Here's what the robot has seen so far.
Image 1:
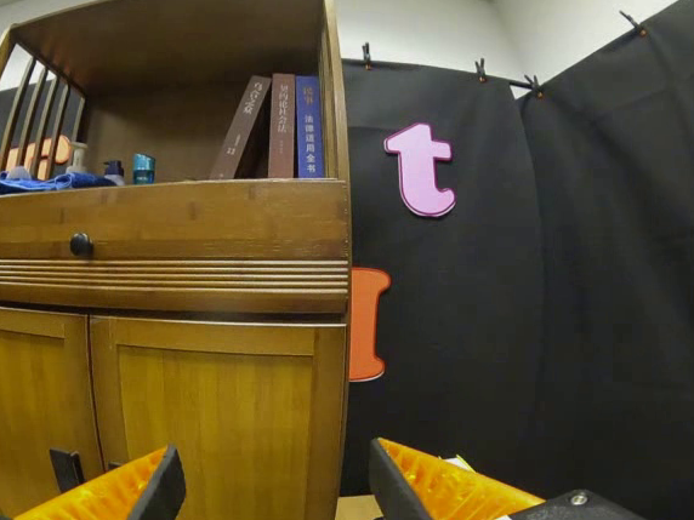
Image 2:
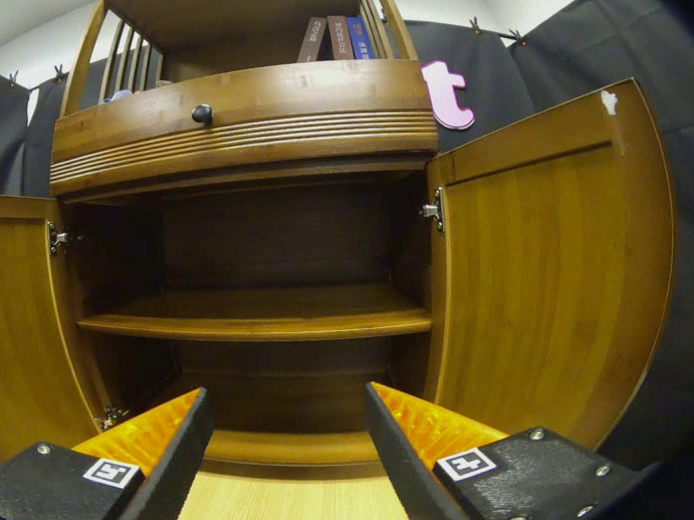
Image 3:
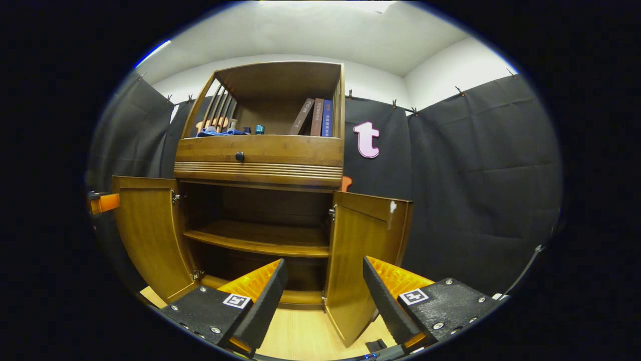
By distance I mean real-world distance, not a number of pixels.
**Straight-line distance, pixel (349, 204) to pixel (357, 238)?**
~8.4 cm

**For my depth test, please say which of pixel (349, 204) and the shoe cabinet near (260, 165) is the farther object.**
The shoe cabinet near (260, 165)

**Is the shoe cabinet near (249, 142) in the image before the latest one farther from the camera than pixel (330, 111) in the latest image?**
No

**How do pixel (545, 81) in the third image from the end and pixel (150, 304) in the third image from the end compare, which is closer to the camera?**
Pixel (150, 304) in the third image from the end

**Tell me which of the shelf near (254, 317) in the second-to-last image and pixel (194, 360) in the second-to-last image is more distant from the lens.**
Pixel (194, 360) in the second-to-last image

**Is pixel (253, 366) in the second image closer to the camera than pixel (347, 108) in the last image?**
Yes

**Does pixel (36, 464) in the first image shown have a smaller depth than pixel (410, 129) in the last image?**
Yes

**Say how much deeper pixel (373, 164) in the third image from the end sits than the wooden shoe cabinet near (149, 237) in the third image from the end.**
~60.1 cm

